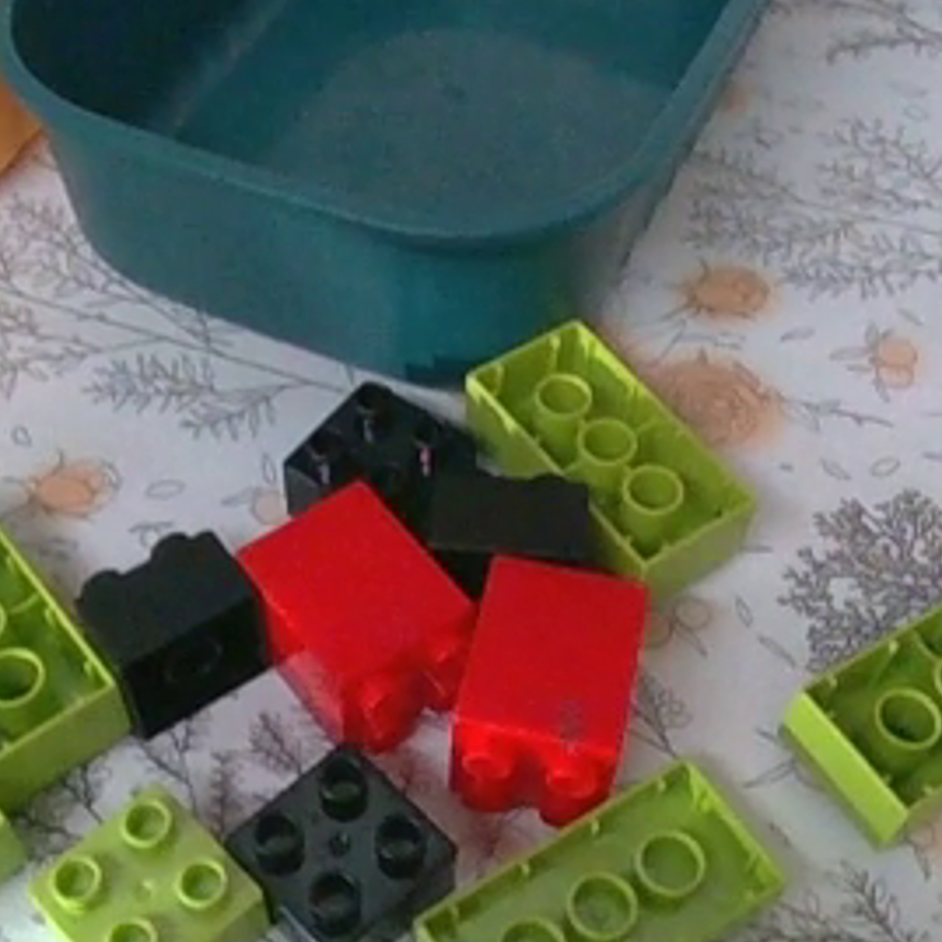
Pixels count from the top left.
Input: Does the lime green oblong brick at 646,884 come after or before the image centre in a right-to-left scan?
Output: before
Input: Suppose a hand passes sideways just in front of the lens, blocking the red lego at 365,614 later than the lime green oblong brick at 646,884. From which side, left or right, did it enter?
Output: right
